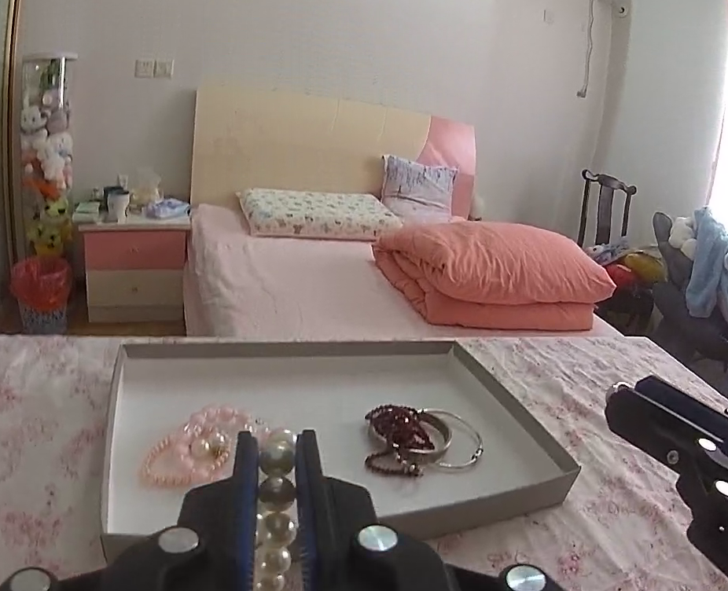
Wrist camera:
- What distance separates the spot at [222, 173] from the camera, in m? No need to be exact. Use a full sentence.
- The estimated depth of the spot at [222, 173] from the camera is 2.09 m.
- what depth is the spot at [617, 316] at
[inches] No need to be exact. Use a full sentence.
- The spot at [617, 316] sits 99 in from the camera.
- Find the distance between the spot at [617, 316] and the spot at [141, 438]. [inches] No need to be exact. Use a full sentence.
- Measured in 3D, the distance from the spot at [617, 316] to the spot at [141, 438] is 108 in.
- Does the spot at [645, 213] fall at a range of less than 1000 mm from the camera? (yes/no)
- no
